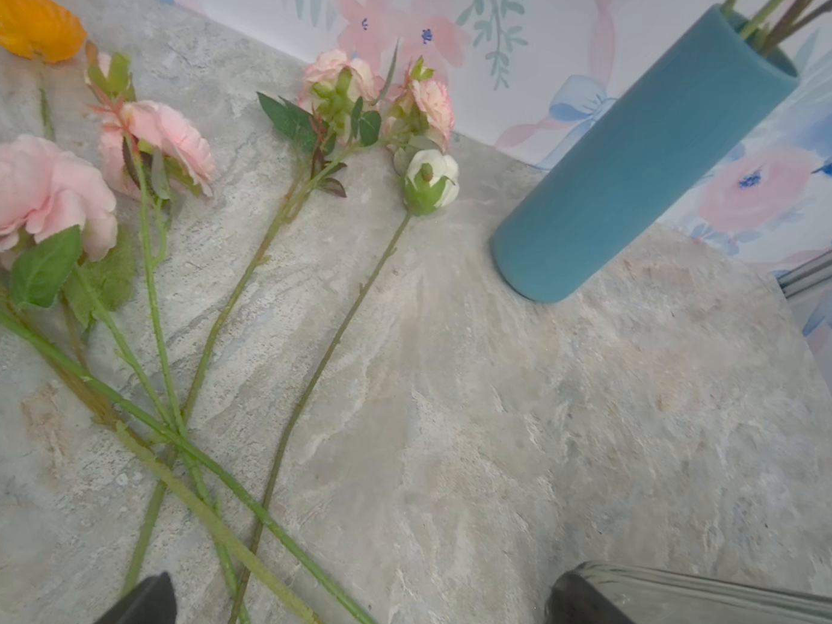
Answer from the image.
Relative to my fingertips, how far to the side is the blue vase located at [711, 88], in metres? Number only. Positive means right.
0.222
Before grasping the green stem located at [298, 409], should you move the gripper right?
no
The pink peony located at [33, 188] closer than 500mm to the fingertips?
yes
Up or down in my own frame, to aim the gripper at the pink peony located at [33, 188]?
up
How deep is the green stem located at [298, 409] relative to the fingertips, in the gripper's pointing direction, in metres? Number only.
0.174
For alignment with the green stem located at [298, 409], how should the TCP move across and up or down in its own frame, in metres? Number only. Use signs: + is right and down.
(-0.041, 0.062)
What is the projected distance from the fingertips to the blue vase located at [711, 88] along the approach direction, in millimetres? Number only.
235
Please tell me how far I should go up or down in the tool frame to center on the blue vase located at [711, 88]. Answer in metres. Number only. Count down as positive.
-0.119
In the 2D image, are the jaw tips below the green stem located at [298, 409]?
yes
